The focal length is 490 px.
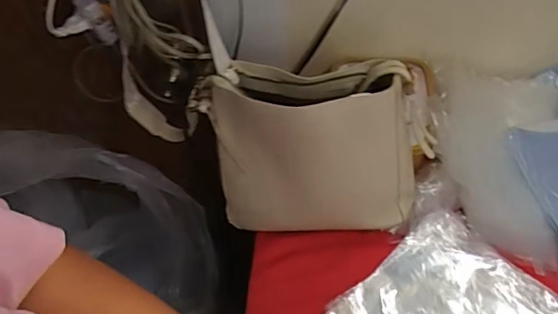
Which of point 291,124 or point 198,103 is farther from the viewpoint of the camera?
point 198,103

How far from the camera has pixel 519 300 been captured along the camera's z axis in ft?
1.959

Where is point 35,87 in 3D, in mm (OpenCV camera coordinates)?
(-396, -114, 826)

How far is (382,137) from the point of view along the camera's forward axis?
591mm

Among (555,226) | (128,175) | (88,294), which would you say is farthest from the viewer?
(128,175)

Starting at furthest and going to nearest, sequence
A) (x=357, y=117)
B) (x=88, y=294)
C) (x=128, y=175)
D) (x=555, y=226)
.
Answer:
(x=128, y=175)
(x=555, y=226)
(x=357, y=117)
(x=88, y=294)

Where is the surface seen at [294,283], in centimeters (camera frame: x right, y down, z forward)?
(2.2, 16.8, 65.8)

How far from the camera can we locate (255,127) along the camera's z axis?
586 mm

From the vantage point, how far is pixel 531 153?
684 mm

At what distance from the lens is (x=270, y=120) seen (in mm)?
569

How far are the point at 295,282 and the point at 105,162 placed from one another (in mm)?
388

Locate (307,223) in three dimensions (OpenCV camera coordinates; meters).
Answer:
(0.042, 0.094, 0.694)

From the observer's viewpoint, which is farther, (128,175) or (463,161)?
(128,175)

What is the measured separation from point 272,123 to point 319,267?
8.69 inches

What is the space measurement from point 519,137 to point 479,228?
0.529ft

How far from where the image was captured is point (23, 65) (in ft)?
2.607

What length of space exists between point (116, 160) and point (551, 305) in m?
0.675

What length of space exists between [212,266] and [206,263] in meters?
0.012

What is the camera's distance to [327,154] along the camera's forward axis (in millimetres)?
614

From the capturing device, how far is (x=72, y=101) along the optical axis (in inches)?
33.55

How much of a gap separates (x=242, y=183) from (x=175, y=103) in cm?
16.5

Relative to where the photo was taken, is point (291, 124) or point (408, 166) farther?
point (408, 166)

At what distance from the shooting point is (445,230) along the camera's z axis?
65.3 centimetres
